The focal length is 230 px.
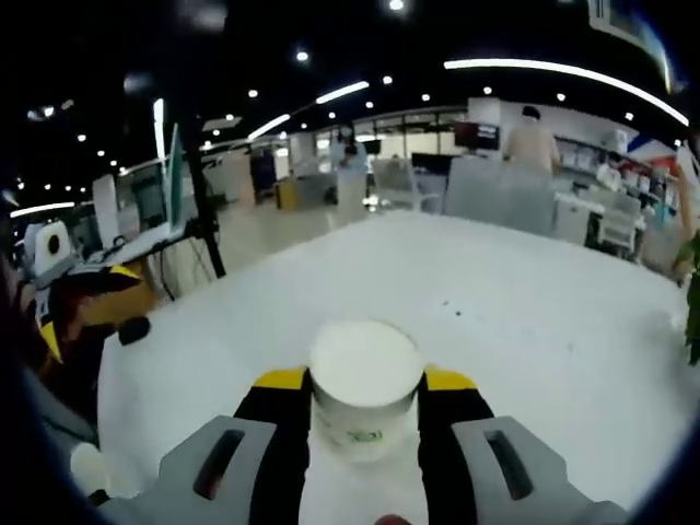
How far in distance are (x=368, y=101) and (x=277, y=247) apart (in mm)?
4385

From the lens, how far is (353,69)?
118.56 inches

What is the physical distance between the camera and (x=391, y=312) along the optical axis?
36.5 cm

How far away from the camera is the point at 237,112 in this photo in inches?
148.47

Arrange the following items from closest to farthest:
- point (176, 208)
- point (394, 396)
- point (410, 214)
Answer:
point (394, 396) < point (176, 208) < point (410, 214)

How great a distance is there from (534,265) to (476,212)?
420 millimetres

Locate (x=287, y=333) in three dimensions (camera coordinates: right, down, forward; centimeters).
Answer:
(-11.4, 10.2, 33.1)

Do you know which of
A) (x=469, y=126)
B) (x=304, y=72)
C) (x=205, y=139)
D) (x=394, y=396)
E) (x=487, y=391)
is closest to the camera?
(x=394, y=396)

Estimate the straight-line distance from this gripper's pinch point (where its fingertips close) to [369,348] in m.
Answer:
0.033

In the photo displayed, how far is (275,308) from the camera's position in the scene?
391 mm

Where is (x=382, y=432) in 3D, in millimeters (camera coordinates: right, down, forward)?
(10, 83, 93)

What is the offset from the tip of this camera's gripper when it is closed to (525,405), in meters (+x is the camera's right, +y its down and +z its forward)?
(0.170, 0.099, 0.046)

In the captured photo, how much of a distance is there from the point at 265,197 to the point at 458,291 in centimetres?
606.9

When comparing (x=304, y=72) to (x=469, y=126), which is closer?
(x=469, y=126)

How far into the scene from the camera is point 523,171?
670mm

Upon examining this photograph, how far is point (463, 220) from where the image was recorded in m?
0.867

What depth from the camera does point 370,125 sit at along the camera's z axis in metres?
5.398

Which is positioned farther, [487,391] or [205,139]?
[205,139]

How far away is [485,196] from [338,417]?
3.061 feet

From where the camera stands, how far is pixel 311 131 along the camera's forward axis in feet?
16.982

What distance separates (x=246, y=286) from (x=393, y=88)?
5.241 metres

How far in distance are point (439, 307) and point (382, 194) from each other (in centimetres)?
190.1

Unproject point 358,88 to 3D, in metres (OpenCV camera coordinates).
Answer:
(-0.067, -3.321, 3.392)

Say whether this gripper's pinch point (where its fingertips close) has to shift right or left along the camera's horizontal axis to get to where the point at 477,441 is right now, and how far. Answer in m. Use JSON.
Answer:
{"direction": "right", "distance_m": 0.025}

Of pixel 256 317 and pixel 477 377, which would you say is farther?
pixel 256 317

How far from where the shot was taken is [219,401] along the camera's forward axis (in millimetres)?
207

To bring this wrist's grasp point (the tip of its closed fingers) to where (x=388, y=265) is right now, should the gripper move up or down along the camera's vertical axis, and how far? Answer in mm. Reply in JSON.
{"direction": "up", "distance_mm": 58}
